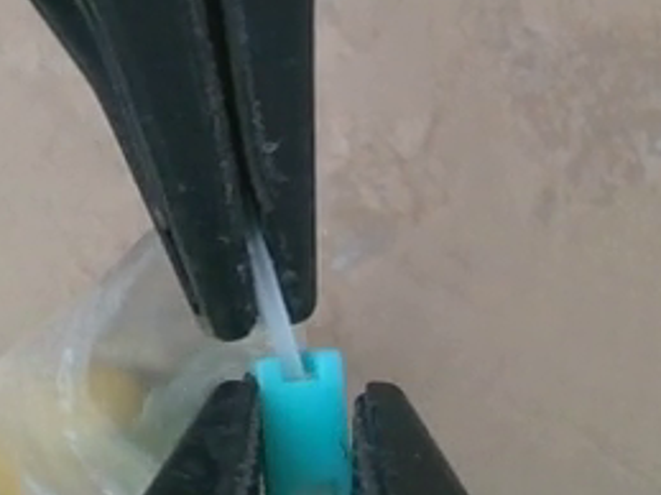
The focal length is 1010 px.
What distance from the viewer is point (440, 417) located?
1.400 feet

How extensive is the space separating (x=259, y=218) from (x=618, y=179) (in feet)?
1.35

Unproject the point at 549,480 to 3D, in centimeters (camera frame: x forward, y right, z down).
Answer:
(43.3, 9.0, 9.4)

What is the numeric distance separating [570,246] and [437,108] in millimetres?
87

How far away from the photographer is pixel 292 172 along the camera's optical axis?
0.10 m

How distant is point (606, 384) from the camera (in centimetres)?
45.3

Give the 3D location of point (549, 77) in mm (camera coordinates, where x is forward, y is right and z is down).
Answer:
(490, 108, -83)

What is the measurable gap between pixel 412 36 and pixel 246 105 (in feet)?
1.28

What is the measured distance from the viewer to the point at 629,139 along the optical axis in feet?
1.62

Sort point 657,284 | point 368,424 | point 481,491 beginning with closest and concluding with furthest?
point 368,424 → point 481,491 → point 657,284

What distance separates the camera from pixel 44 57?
1.371 ft

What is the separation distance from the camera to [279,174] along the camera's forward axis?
0.10 metres

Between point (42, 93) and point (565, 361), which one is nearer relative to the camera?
point (42, 93)

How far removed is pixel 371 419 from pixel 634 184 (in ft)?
1.39

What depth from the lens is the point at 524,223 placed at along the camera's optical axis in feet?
1.52

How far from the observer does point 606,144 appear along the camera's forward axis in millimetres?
488

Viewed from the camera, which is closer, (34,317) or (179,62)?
(179,62)

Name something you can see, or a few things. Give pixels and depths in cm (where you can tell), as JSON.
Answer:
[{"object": "small blue slider", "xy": [302, 435], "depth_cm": 9.8}, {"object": "bag", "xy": [65, 473]}]
